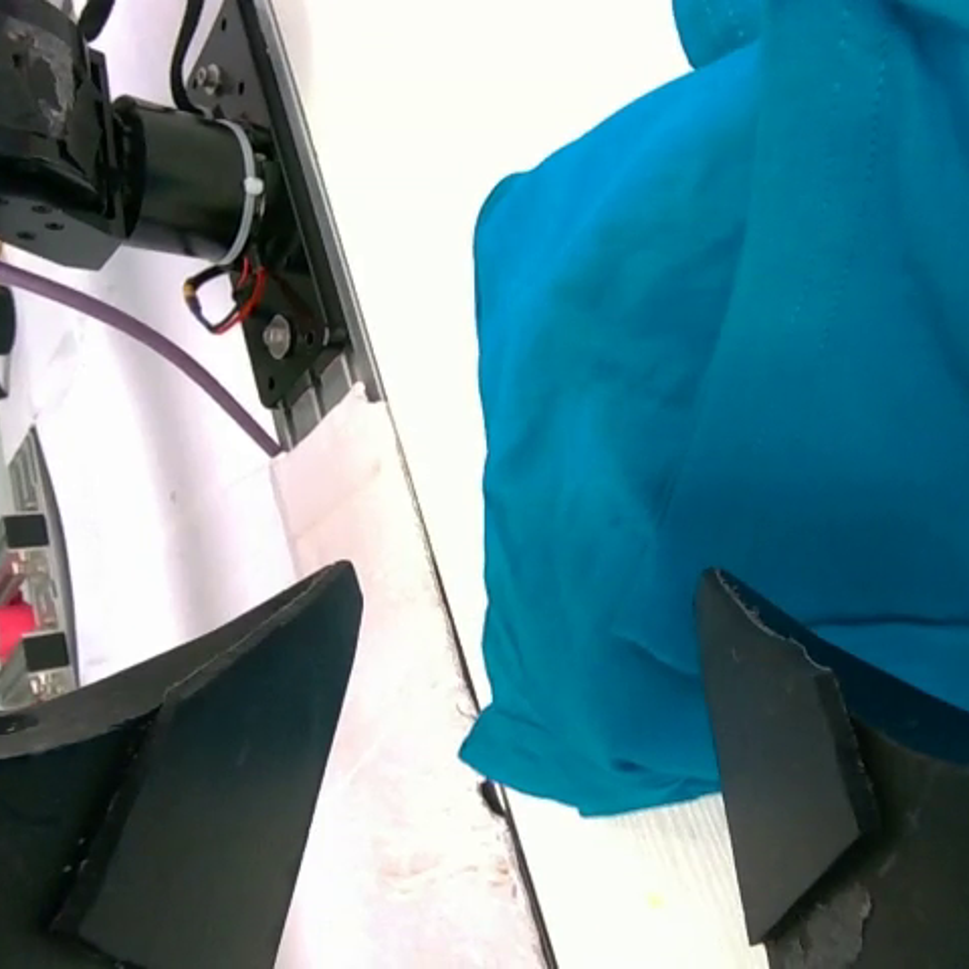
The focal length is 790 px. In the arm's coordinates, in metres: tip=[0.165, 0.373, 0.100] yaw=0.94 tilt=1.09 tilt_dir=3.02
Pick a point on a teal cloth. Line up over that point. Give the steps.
Teal cloth: at (844, 332)
Going straight down, the gripper lands at: (668, 568)
Offset right in the picture ≈ 0.047 m
Offset up in the picture ≈ 0.047 m
Picture right, in the arm's axes = (cos(yaw), sin(yaw)) = (cos(0.94), sin(0.94)) = (0.590, 0.808)
Picture up, in the arm's axes = (-sin(yaw), cos(yaw)) = (-0.808, 0.590)
Move = offset right × picture right + offset up × picture up = 0.047 × (0.590, 0.808) + 0.047 × (-0.808, 0.590) = (-0.010, 0.066) m
New position = tip + move = (0.165, 0.373) + (-0.010, 0.066) = (0.155, 0.439) m
Distance to move = √((-0.010)² + 0.066²) = 0.067 m
Lined up before moving (within 0.02 m)? 0.067 ≥ 0.02, so no
